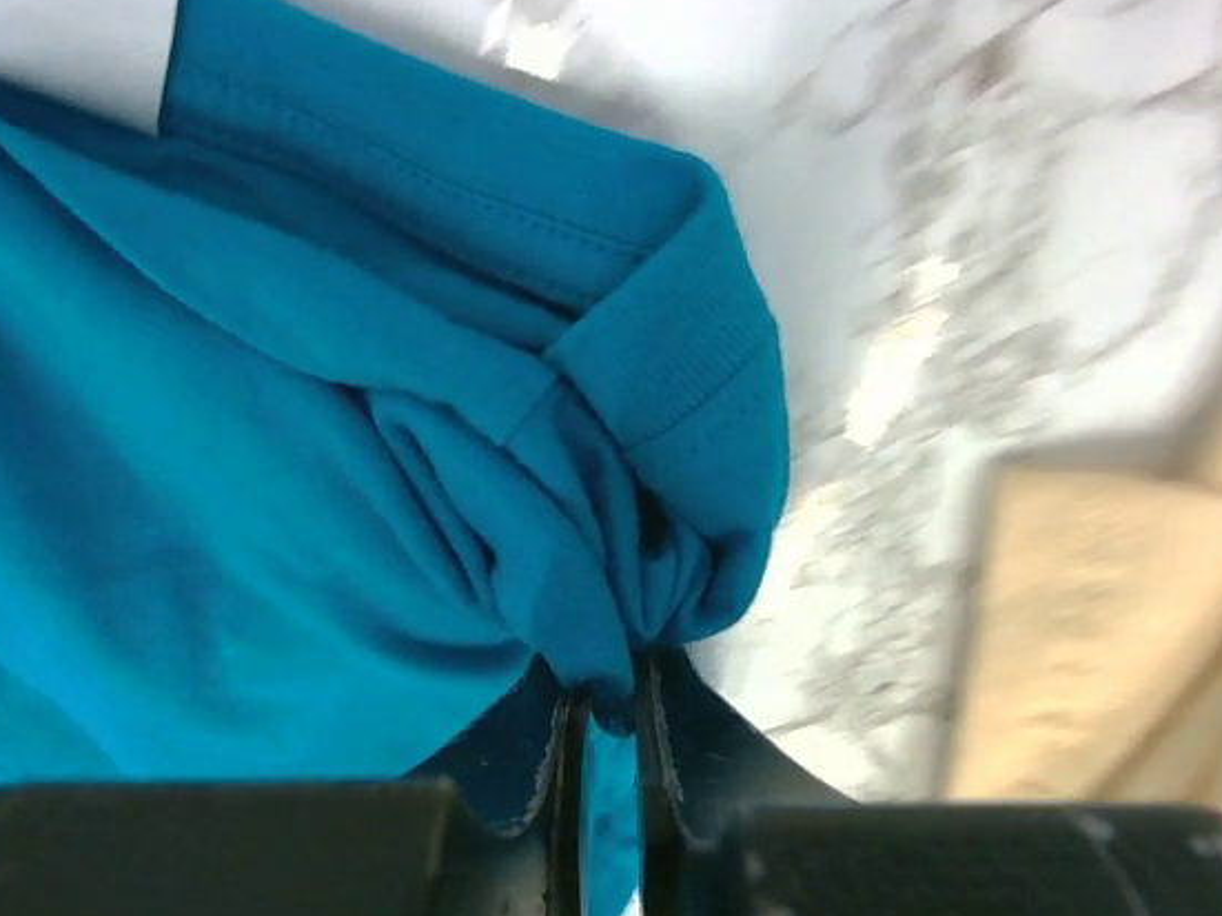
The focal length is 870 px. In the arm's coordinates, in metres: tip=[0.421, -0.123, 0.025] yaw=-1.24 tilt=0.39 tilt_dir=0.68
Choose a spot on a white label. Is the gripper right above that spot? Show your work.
White label: pixel (87, 45)
Going straight down, the gripper lands at: (625, 588)
Offset right in the image ≈ -0.072 m
Offset up in the image ≈ 0.089 m
Image right, in the arm's axes = (cos(yaw), sin(yaw)) = (cos(-1.24), sin(-1.24)) = (0.325, -0.946)
Image up, in the arm's axes = (-sin(yaw), cos(yaw)) = (0.946, 0.325)
Move = offset right * image right + offset up * image up = -0.072 * (0.325, -0.946) + 0.089 * (0.946, 0.325) = (0.061, 0.097) m
Goal = tip + move = (0.421, -0.123) + (0.061, 0.097) = (0.482, -0.026) m
Length of the move = sqrt(0.061^2 + 0.097^2) = 0.115 m
Lined up (within 0.02 m)? 0.115 >= 0.02, so no
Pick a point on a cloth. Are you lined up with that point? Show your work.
Cloth: pixel (353, 393)
Going straight down, the gripper lands at: (625, 588)
Offset right in the image ≈ -0.039 m
Offset up in the image ≈ 0.042 m
Image right, in the arm's axes = (cos(yaw), sin(yaw)) = (cos(-1.24), sin(-1.24)) = (0.325, -0.946)
Image up, in the arm's axes = (-sin(yaw), cos(yaw)) = (0.946, 0.325)
Move = offset right * image right + offset up * image up = -0.039 * (0.325, -0.946) + 0.042 * (0.946, 0.325) = (0.027, 0.051) m
Goal = tip + move = (0.421, -0.123) + (0.027, 0.051) = (0.448, -0.072) m
Length of the move = sqrt(0.027^2 + 0.051^2) = 0.058 m
Lined up (within 0.02 m)? 0.058 >= 0.02, so no
